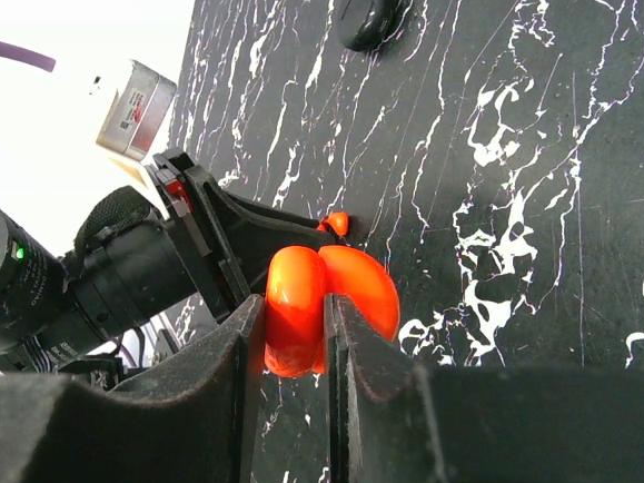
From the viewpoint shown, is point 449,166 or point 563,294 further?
point 449,166

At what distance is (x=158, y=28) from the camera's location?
653 mm

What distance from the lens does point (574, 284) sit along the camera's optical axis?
0.609 feet

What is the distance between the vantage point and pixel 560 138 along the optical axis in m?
0.20

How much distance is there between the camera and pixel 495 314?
0.21 m

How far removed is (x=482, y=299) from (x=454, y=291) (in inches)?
0.68

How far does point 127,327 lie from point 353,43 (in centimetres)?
23.3

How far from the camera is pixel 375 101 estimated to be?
0.986ft

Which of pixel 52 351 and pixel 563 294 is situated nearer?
pixel 563 294

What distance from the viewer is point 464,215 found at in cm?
23.4

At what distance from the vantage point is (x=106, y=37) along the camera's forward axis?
62.4 centimetres

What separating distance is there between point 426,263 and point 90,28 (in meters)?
0.61

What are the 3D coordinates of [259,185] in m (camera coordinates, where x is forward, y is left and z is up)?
(0.423, 0.060, 0.054)

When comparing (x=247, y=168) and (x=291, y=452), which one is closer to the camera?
(x=291, y=452)

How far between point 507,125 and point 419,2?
0.11m

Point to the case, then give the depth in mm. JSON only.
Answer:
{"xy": [298, 304], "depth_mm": 141}

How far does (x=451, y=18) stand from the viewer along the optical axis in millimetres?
255

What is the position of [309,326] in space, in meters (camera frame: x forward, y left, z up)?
(0.142, 0.004, -0.028)
